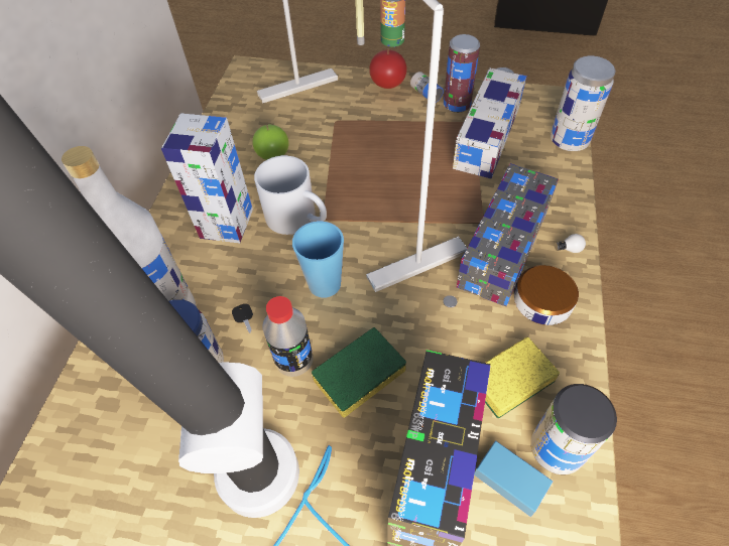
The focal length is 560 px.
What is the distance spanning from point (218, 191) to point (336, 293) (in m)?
0.222

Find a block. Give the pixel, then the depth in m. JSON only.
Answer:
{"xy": [513, 479], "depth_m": 0.643}

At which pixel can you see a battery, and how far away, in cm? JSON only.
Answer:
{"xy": [392, 17], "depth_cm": 57.2}

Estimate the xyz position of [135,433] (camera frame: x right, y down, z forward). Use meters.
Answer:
(-0.288, 0.203, 0.716)

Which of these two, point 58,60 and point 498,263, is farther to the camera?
point 58,60

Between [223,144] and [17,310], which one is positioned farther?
[17,310]

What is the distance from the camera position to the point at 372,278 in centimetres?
82.7

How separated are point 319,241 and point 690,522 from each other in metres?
1.112

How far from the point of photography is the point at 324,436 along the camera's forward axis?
2.315ft

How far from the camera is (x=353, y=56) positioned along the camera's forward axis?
7.627ft

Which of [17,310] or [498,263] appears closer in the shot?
[498,263]

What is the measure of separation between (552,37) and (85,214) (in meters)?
2.487

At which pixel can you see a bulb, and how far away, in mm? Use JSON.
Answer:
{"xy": [572, 244], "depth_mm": 839}

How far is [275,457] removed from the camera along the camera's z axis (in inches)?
24.94

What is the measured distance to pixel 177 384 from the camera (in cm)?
40.4

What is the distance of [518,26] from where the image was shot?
7.862 feet

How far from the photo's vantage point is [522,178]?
2.794 feet

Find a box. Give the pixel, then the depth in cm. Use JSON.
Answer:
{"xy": [438, 461], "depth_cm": 48.1}

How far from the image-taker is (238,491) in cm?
63.8

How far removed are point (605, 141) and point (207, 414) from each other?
6.307ft

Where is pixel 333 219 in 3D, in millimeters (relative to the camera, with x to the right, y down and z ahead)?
(-51, -88, 908)
